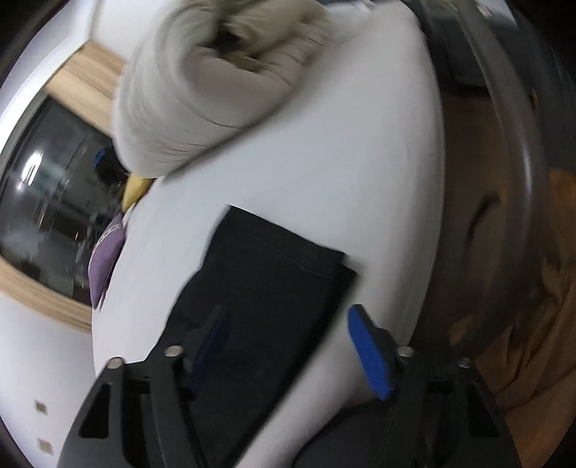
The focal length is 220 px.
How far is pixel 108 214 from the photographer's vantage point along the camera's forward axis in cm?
239.5

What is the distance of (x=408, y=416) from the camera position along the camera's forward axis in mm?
45

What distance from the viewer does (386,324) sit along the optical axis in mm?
161

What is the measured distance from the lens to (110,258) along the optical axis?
77.0 cm

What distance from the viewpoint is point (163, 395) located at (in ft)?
0.18

